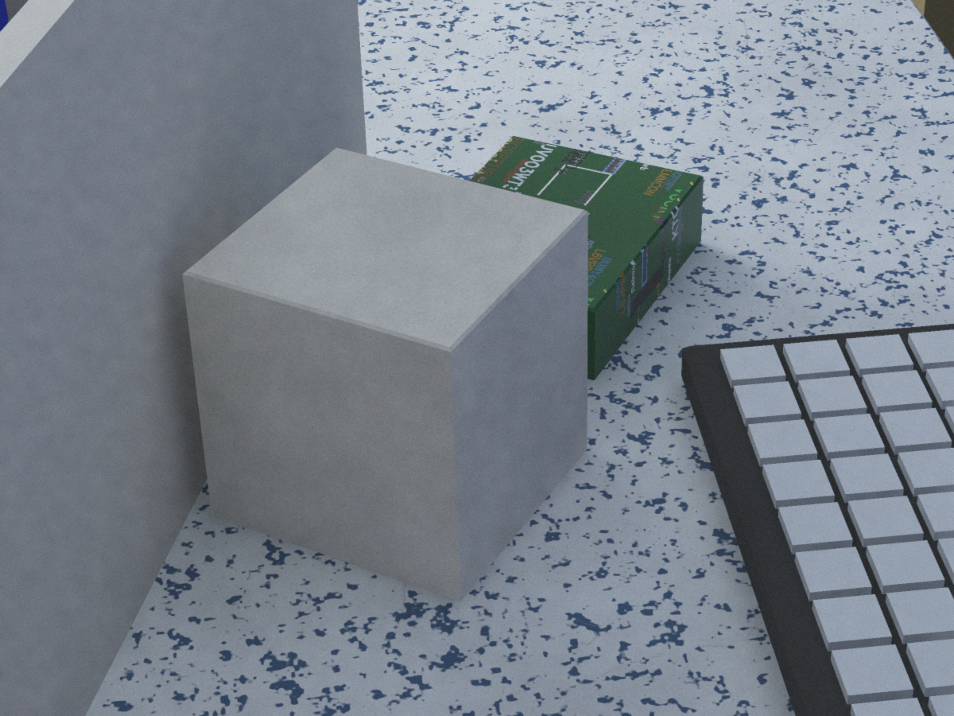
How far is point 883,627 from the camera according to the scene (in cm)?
53.2

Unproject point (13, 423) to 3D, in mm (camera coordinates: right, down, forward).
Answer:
(-103, 15, 475)

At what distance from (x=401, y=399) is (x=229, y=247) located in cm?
6.6

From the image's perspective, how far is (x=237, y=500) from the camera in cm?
59.3

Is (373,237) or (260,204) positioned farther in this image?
(260,204)

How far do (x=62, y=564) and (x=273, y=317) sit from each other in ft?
0.28

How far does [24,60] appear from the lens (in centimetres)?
46.1

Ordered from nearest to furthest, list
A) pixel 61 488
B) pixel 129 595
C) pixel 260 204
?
1. pixel 61 488
2. pixel 129 595
3. pixel 260 204

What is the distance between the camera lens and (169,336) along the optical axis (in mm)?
573

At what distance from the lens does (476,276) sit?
55.0 cm

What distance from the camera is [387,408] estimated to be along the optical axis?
54.4cm

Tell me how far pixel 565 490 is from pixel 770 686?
0.10 meters

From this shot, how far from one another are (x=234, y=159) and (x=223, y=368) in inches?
2.98

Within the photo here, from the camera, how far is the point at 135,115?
1.743 feet

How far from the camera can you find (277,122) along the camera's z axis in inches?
25.64

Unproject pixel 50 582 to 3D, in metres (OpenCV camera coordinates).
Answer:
(-0.101, 0.053, 0.506)

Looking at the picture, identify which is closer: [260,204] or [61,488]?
[61,488]

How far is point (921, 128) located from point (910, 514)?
0.25 metres

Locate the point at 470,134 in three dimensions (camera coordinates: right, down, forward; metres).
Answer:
(-0.002, -0.082, 0.784)

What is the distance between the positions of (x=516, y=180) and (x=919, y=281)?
0.14 metres

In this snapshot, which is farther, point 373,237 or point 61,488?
point 373,237

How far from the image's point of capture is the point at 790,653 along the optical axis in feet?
1.74

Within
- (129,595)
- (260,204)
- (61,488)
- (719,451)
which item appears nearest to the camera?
(61,488)
